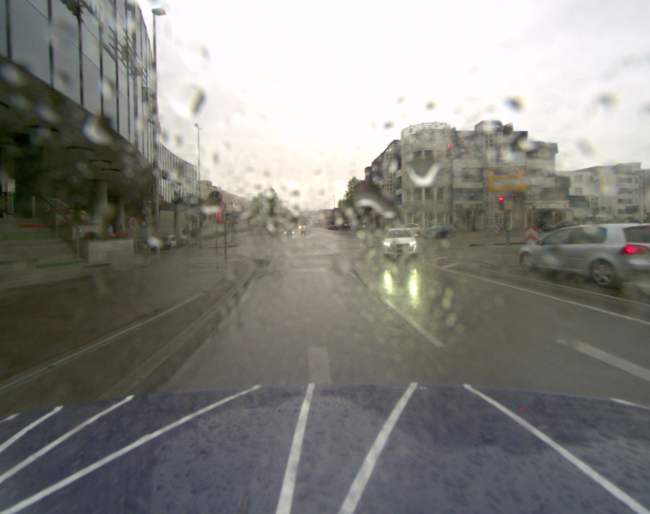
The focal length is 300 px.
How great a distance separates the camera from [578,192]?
66.3 meters

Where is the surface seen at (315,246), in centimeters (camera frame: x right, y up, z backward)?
(-82, 95, -2449)

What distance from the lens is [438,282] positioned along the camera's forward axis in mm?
8593

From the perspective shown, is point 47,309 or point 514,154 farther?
point 514,154

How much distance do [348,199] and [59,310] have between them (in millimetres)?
71812

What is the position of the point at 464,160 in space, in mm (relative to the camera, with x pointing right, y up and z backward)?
(23286, 16215, -50535)

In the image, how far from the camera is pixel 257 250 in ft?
79.4

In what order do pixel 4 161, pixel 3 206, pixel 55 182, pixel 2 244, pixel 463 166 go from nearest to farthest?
pixel 2 244 < pixel 3 206 < pixel 4 161 < pixel 55 182 < pixel 463 166

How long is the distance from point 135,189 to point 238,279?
2072 cm

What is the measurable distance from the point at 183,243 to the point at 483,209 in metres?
48.0

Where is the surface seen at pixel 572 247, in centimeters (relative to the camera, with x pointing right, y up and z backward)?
(635, 26, -809)

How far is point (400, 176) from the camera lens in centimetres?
5954

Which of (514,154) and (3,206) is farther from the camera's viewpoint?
(514,154)

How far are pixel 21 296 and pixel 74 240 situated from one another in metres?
2.86

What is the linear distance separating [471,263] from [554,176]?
54.1 meters

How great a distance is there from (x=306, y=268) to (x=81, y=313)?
8432 millimetres

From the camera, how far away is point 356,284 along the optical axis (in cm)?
868

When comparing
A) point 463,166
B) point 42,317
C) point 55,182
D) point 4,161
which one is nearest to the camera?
point 42,317

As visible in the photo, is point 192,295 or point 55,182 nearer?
point 192,295

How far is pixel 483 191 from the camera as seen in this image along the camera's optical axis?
5143 centimetres

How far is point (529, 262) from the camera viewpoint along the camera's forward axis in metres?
9.78

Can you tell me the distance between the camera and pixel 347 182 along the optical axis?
77196 mm

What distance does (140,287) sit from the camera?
8564mm
